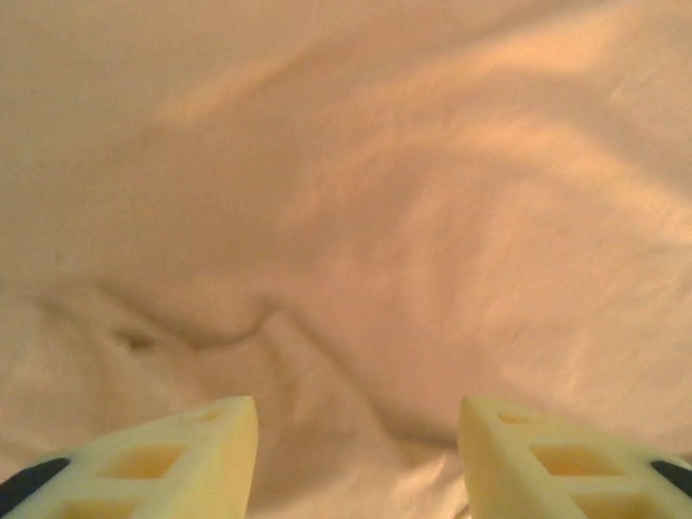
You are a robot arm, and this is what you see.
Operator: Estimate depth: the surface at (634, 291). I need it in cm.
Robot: 19.3
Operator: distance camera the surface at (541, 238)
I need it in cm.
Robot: 18.7
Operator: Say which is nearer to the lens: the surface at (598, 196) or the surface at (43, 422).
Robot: surface at (43, 422)
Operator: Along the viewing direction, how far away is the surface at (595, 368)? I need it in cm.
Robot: 18.8
